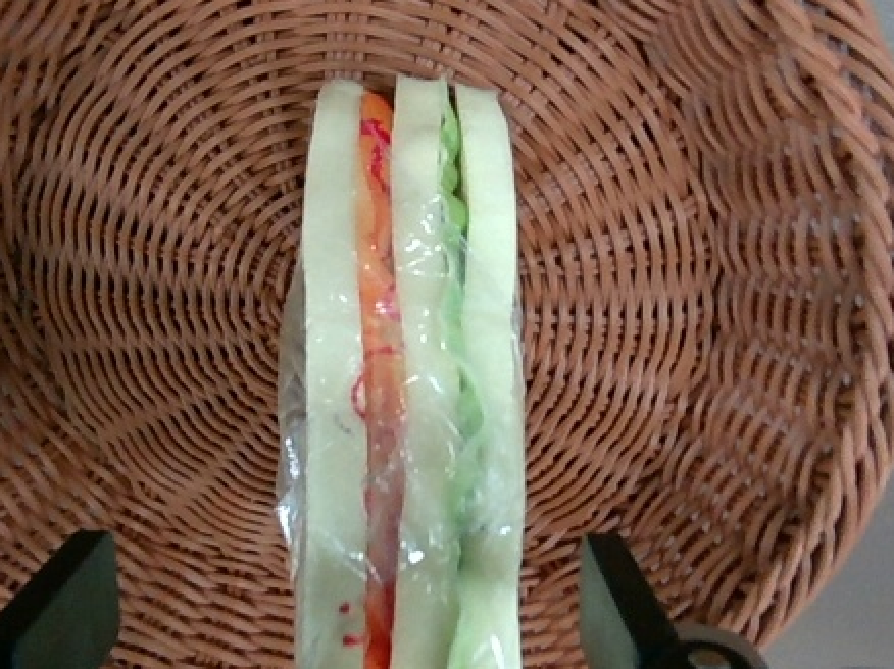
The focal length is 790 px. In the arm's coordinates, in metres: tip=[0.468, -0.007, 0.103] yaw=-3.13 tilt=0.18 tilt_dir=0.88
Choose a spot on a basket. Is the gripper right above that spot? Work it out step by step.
Basket: pixel (3, 200)
Going straight down, the gripper lands at: (354, 545)
Gap right in the picture ≈ -0.125 m
Gap up in the picture ≈ 0.053 m
Picture right, in the arm's axes = (cos(yaw), sin(yaw)) = (cos(-3.13), sin(-3.13)) = (-1.000, -0.012)
Picture up, in the arm's axes = (-sin(yaw), cos(yaw)) = (0.012, -1.000)
Move = gap right × picture right + gap up × picture up = -0.125 × (-1.000, -0.012) + 0.053 × (0.012, -1.000) = (0.126, -0.051) m
Goal = tip + move = (0.468, -0.007) + (0.126, -0.051) = (0.594, -0.058) m
Length of the move = √(0.126² + (-0.051)²) = 0.136 m
Lined up (within 0.02 m)? 0.136 ≥ 0.02, so no
